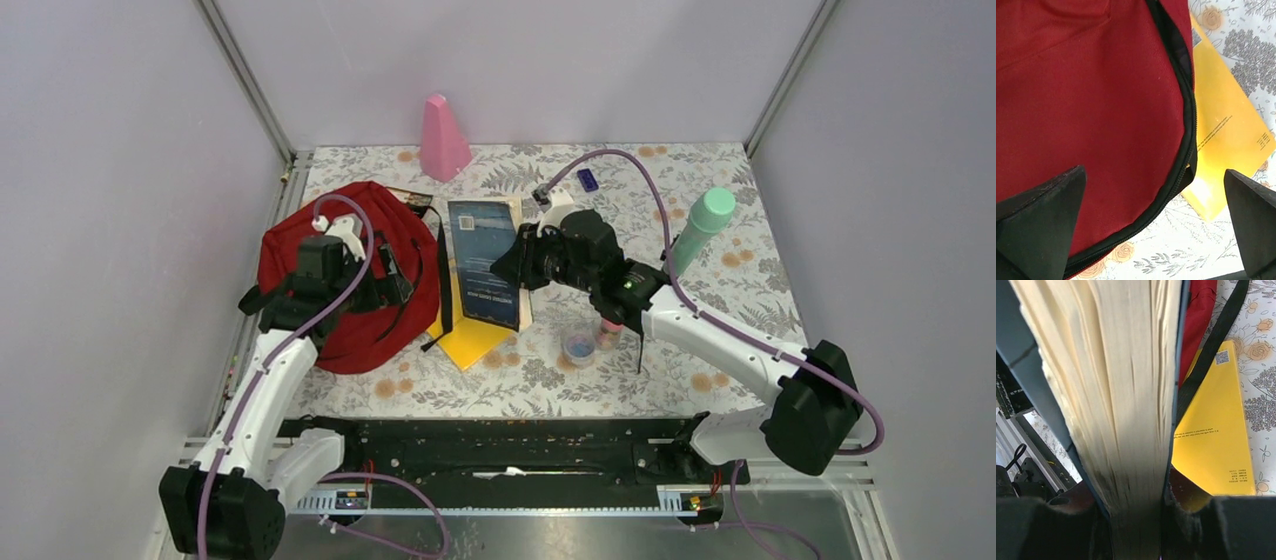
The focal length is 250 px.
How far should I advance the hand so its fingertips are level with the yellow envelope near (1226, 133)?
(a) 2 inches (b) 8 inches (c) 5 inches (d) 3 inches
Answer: c
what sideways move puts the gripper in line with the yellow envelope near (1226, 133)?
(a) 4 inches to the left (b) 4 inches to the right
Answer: b
